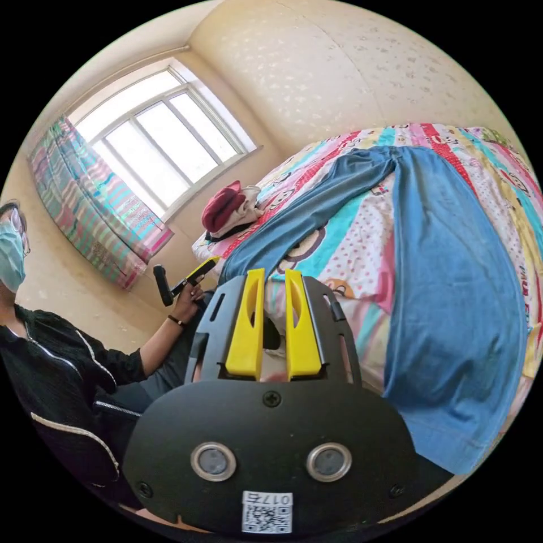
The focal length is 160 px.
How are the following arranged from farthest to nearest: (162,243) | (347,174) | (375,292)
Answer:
(162,243) > (347,174) > (375,292)

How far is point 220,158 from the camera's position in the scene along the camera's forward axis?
1.635m

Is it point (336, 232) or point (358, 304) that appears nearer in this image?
point (358, 304)

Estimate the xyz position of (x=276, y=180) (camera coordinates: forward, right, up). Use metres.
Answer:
(1.065, 0.026, 0.727)

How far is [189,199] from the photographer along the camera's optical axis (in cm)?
137.9

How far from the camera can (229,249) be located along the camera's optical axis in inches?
26.25

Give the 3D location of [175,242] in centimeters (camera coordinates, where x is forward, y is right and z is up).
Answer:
(139.3, -97.9, 35.3)

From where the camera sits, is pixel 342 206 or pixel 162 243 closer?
pixel 342 206

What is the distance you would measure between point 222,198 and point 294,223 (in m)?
0.394

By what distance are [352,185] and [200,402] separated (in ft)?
2.057

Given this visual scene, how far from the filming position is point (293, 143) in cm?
159.1

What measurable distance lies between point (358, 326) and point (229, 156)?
2.342 m

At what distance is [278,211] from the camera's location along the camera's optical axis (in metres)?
0.660

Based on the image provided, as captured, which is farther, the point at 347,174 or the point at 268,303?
the point at 347,174

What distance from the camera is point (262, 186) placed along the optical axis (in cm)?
115.1

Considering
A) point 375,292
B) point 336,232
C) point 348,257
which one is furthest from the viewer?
point 336,232

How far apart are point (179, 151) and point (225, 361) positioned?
2223 mm

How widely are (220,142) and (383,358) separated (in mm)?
2472

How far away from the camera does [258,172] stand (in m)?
1.720

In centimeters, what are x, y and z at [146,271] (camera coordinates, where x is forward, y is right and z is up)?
(127.6, -125.2, 6.4)

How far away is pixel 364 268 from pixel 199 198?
5.567ft

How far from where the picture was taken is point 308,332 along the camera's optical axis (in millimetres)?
73

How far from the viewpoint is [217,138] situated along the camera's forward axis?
1520mm
